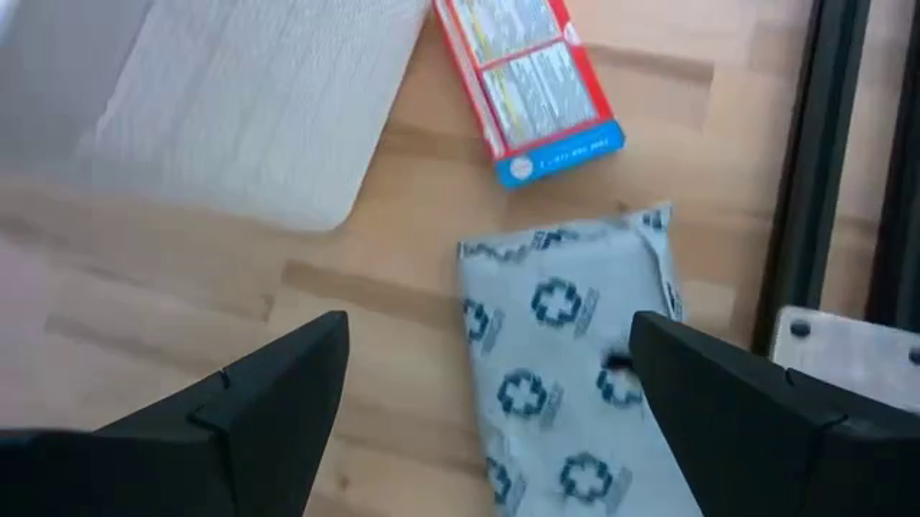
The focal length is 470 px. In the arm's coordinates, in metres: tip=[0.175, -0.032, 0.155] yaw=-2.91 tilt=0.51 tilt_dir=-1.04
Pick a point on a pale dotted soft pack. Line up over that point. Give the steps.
Pale dotted soft pack: pixel (577, 345)
Going straight down, the gripper lands at: (520, 326)
Gap right in the picture ≈ 0.028 m
Gap up in the picture ≈ -0.010 m
Picture right, in the arm's axes = (cos(yaw), sin(yaw)) = (cos(-2.91), sin(-2.91)) = (-0.973, -0.230)
Picture up, in the arm's axes = (-sin(yaw), cos(yaw)) = (0.230, -0.973)
Move = gap right × picture right + gap up × picture up = 0.028 × (-0.973, -0.230) + (-0.010) × (0.230, -0.973) = (-0.030, 0.003) m
Target = tip + move = (0.175, -0.032) + (-0.030, 0.003) = (0.145, -0.029) m
Distance to move = √((-0.030)² + 0.003²) = 0.030 m
Already lined up (within 0.02 m)? 0.030 ≥ 0.02, so no
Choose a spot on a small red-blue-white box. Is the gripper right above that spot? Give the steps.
Small red-blue-white box: pixel (525, 79)
Going straight down, the gripper lands at: (520, 326)
Gap right in the picture ≈ 0.004 m
Gap up in the picture ≈ 0.145 m
Picture right, in the arm's axes = (cos(yaw), sin(yaw)) = (cos(-2.91), sin(-2.91)) = (-0.973, -0.230)
Picture up, in the arm's axes = (-sin(yaw), cos(yaw)) = (0.230, -0.973)
Move = gap right × picture right + gap up × picture up = 0.004 × (-0.973, -0.230) + 0.145 × (0.230, -0.973) = (0.029, -0.142) m
Target = tip + move = (0.175, -0.032) + (0.029, -0.142) = (0.204, -0.174) m
Distance to move = √(0.029² + (-0.142)²) = 0.145 m
Lined up (within 0.02 m)? 0.145 ≥ 0.02, so no
